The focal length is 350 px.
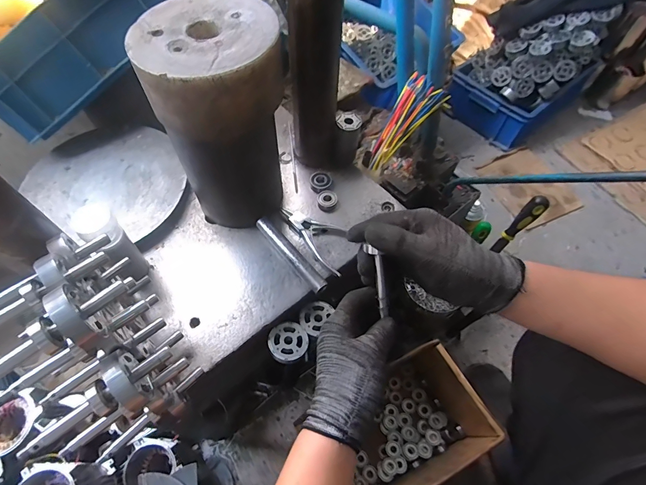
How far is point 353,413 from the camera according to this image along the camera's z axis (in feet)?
1.016

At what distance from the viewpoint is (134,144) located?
57.9 cm

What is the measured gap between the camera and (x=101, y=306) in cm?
27.0

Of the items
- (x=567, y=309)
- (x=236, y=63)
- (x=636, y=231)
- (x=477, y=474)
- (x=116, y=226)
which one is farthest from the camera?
(x=636, y=231)

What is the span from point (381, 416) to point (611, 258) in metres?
0.757

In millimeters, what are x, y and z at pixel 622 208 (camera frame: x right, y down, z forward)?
(855, -95, 1110)

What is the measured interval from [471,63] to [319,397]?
4.101 ft

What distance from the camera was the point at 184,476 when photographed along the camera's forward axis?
59.6cm

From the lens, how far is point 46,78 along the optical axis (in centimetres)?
50.5

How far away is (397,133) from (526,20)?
746mm

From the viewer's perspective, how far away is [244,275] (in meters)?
0.483

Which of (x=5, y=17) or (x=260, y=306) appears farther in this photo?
(x=5, y=17)

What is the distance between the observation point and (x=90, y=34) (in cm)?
51.3

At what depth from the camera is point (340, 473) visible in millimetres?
299

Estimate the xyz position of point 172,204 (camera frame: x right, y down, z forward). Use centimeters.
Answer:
(-23.1, -5.8, 52.2)

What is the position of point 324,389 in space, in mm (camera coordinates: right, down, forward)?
(0, 137, 326)

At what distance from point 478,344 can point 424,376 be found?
0.186 meters

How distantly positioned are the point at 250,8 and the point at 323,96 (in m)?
0.160

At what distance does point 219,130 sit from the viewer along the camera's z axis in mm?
358

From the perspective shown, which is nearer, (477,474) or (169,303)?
(169,303)

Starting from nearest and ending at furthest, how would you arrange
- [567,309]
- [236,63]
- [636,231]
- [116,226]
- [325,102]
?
1. [236,63]
2. [567,309]
3. [116,226]
4. [325,102]
5. [636,231]

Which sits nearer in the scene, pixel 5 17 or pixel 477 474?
pixel 5 17

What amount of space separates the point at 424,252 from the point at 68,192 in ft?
1.744
